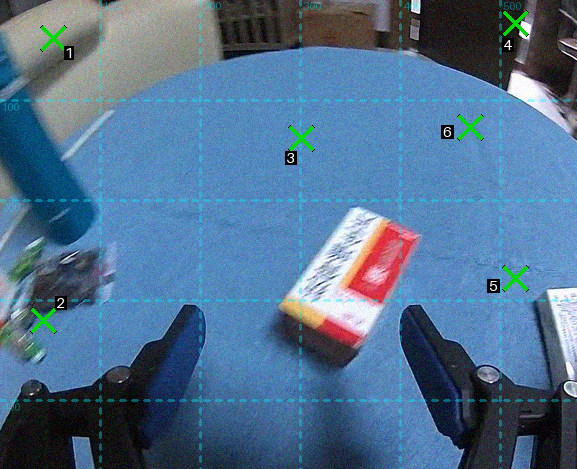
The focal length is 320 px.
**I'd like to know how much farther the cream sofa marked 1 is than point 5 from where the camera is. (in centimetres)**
14.6 centimeters

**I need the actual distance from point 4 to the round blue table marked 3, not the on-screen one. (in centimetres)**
167.0 centimeters

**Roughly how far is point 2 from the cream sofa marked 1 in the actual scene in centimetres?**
43.8 centimeters

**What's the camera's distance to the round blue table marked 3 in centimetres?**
33.5 centimeters

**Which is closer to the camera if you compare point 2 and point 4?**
Point 2

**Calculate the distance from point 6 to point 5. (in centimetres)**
20.8 centimeters

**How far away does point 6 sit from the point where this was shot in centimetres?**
32.3 centimeters

